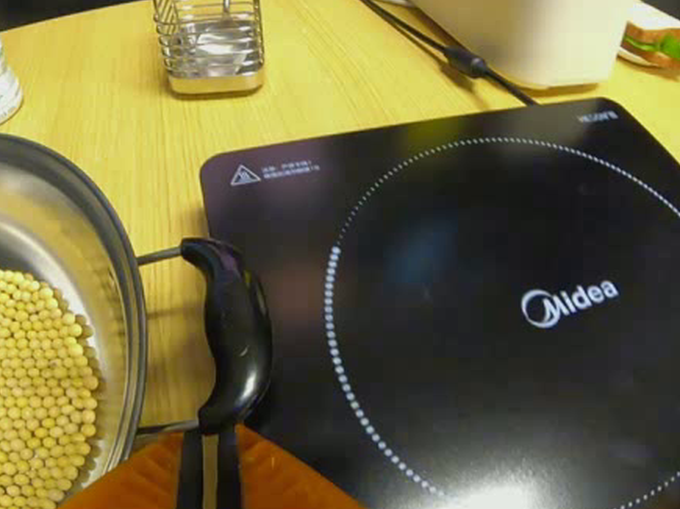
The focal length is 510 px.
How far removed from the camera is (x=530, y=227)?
21.3 cm

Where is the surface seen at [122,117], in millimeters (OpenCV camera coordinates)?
(-160, -117, 336)

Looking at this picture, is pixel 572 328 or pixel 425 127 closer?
pixel 572 328

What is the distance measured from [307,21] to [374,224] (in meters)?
0.332

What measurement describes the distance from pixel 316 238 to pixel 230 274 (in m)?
0.049

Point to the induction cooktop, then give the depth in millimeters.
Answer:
(536, 336), 182 millimeters

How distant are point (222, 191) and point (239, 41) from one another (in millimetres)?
170

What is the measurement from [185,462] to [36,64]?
45.7cm

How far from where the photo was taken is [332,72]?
1.240 feet

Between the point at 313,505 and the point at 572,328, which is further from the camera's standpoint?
the point at 572,328

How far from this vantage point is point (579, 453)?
154mm

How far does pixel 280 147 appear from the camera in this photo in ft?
0.777

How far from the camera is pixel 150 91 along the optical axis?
358mm

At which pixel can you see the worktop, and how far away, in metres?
[114, 86], 0.362 metres

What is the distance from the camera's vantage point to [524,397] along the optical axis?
16.7cm

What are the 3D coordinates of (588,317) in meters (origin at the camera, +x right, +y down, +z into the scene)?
(0.103, 0.031, 0.187)

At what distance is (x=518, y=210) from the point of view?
21.9cm

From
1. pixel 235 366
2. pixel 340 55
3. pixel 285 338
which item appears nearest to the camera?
pixel 235 366

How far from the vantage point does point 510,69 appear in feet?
1.155
